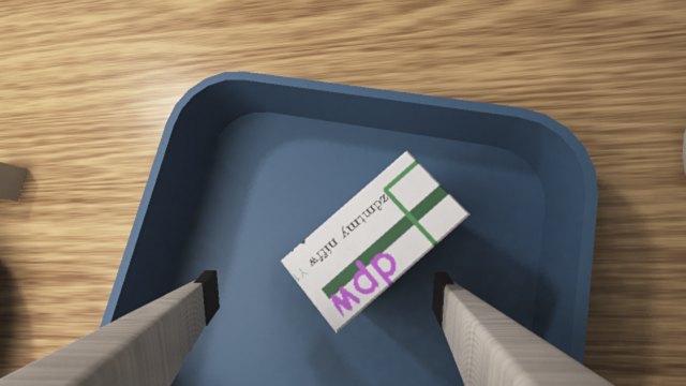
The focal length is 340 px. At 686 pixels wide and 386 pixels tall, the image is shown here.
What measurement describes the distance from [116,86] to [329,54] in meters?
0.161

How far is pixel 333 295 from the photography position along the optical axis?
12.7cm

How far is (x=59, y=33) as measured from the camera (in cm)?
27.4

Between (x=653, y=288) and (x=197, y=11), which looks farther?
(x=197, y=11)

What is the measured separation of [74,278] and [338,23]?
9.77 inches

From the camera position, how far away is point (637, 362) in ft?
0.575

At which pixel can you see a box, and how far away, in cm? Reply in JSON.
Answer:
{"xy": [373, 240], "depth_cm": 13.0}

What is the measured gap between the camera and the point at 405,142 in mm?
213

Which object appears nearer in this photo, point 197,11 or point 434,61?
point 434,61

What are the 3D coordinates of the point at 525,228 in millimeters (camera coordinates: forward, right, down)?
(193, 102, 20)

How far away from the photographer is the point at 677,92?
0.199m

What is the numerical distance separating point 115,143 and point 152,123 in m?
0.031

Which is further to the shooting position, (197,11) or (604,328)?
(197,11)

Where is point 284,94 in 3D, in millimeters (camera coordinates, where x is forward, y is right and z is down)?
(198, -34, -56)

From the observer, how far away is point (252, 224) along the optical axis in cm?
21.6

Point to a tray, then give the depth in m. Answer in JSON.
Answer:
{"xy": [299, 169], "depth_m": 0.219}

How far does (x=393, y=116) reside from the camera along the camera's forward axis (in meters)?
0.194

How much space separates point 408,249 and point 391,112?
90 millimetres

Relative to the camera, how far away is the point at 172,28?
260 mm
